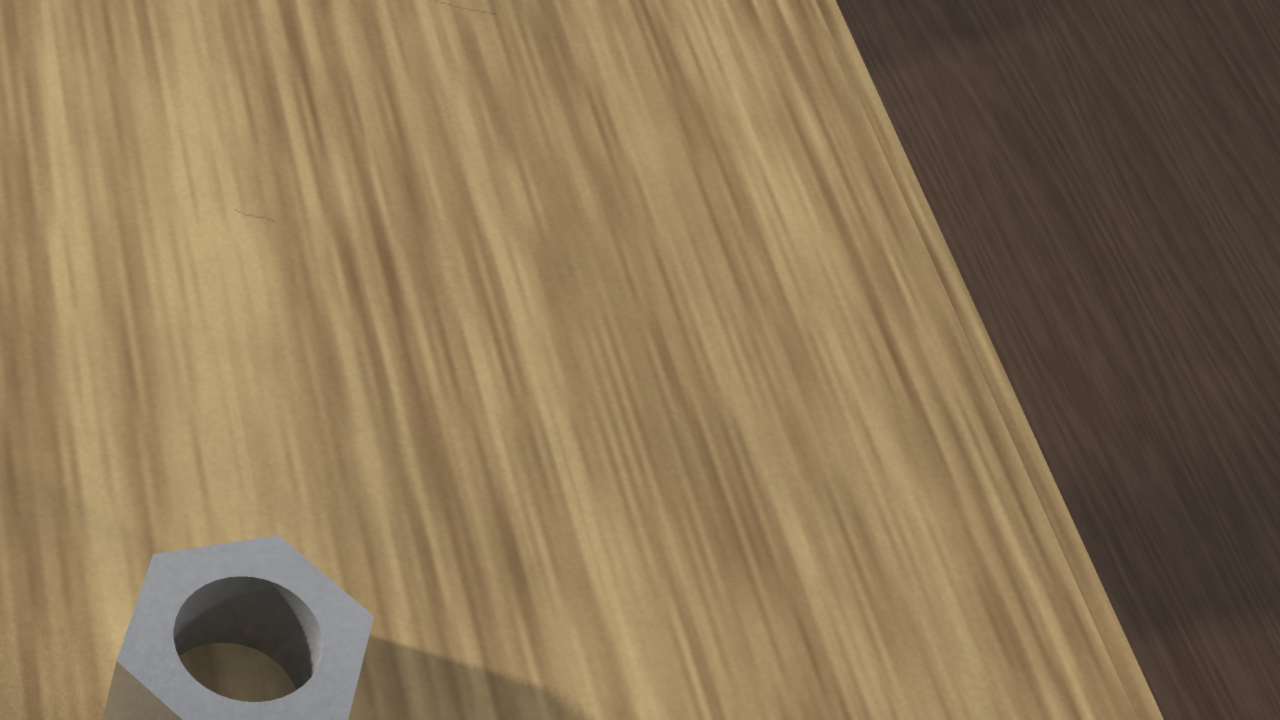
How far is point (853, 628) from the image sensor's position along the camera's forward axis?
293 millimetres

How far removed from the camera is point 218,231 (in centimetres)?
30.5

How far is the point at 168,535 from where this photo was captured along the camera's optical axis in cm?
27.0

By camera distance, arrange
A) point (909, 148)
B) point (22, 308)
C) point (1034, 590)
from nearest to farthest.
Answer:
point (22, 308) < point (1034, 590) < point (909, 148)

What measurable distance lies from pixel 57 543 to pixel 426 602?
0.045 m

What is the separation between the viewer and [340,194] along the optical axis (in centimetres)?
31.6

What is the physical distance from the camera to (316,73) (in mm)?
331

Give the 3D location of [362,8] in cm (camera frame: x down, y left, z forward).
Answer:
(-5.4, 4.2, 34.4)

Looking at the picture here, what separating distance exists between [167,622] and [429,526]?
0.149 ft

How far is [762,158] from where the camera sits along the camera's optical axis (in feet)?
1.146

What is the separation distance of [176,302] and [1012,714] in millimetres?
122

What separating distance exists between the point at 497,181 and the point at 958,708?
10.2 centimetres

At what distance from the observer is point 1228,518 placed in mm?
1597

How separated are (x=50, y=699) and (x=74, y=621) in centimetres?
1.1

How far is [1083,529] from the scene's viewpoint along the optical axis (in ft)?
5.073

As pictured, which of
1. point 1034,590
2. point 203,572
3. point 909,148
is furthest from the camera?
point 909,148

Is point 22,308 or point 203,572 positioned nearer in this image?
point 203,572

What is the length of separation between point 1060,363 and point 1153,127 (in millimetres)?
324

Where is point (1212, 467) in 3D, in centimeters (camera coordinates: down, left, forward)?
(7.8, -41.5, 162.7)

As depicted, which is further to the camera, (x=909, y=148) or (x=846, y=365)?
(x=909, y=148)

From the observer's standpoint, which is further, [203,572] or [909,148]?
[909,148]

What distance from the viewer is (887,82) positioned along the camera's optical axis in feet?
5.932

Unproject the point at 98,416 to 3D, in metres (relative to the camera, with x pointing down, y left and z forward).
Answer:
(0.007, 0.067, 0.279)
